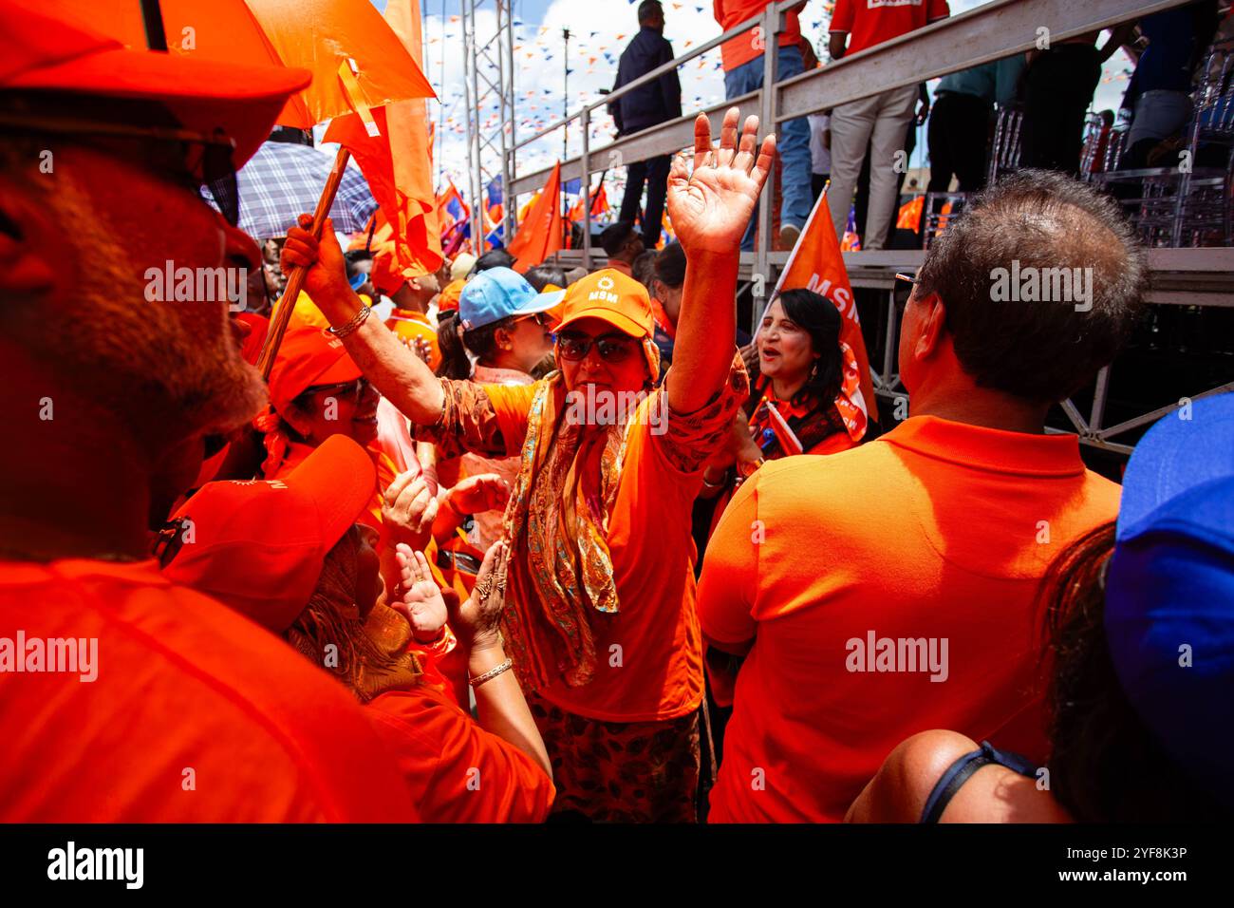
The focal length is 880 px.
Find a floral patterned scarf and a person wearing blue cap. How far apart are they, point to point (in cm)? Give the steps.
Floral patterned scarf: pixel (562, 537), depth ≈ 159.4 cm
Person wearing blue cap: pixel (497, 361), depth ≈ 248.6 cm
Offset in the image plane ≈ 47.5 cm
Depth offset = 248.6 − 159.4 = 89.2 cm
Total distance = √(offset in the image plane² + depth offset²) = √(47.5² + 89.2²) = 101.1 cm
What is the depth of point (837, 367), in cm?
209.2
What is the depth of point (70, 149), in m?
0.69
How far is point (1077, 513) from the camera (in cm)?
98.9
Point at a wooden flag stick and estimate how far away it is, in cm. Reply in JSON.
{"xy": [299, 272], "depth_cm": 152.2}
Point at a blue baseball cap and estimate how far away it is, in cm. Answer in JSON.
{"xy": [501, 298], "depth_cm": 239.7}
